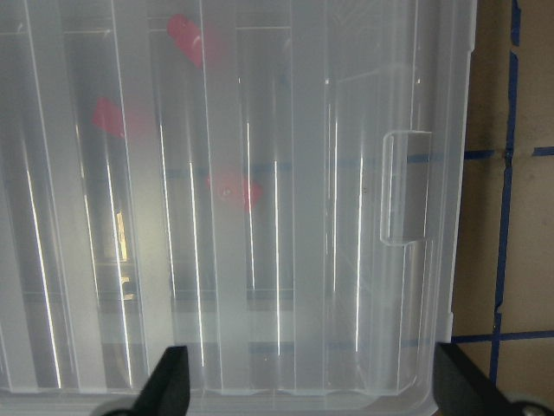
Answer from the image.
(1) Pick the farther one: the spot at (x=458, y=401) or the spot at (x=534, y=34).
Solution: The spot at (x=534, y=34).
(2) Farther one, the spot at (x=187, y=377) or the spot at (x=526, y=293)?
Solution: The spot at (x=526, y=293).
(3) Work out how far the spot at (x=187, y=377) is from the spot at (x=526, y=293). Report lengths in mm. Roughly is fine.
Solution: About 500 mm.
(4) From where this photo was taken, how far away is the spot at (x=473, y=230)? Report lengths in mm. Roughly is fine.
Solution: About 488 mm.
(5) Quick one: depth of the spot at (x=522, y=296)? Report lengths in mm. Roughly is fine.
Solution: About 506 mm.
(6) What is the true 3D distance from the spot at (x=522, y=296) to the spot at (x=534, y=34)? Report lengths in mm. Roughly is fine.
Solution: About 314 mm.
